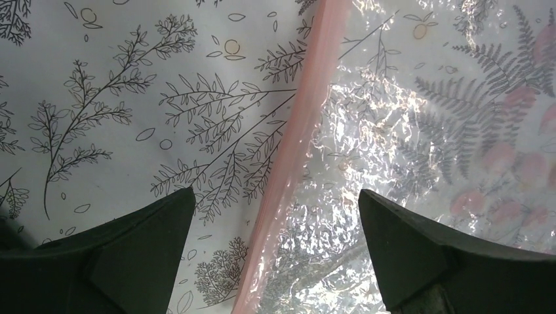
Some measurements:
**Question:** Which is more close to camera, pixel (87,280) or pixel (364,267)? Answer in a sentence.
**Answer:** Pretty sure it's pixel (87,280).

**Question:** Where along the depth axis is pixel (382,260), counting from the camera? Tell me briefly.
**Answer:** Close to 4.6 in.

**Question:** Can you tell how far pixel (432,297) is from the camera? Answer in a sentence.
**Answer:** I'd estimate 3.1 in.

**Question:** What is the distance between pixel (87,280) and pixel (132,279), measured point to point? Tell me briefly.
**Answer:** Best guess: 0.9 in.

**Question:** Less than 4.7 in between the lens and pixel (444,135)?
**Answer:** no

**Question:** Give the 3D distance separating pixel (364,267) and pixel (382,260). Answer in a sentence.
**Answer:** I'd say 4.3 in.

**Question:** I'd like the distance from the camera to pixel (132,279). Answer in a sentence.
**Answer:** It's about 3.5 in away.

